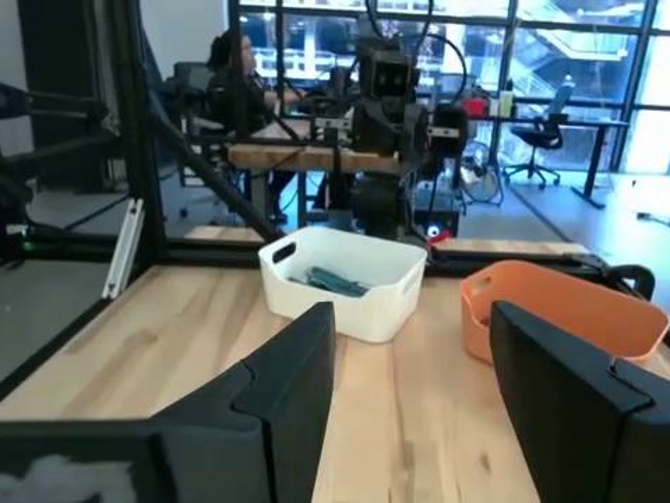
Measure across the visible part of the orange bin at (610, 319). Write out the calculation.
True span ≈ 21.6 cm
Opposite edges: (462, 311), (667, 315)
Apparent span = √((667 − 462)² + (315 − 311)²) = 205 px
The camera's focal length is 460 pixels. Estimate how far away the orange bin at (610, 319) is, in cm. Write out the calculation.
Depth = focal length × true span ÷ apparent span = 460 × 21.6 ÷ 205 = 48.5 cm
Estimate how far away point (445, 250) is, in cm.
77.6
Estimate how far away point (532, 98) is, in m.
4.35
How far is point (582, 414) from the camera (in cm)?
7.3
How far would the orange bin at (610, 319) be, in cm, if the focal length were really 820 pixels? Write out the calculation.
Depth = focal length × true span ÷ apparent span = 820 × 21.6 ÷ 205 = 86.4 cm
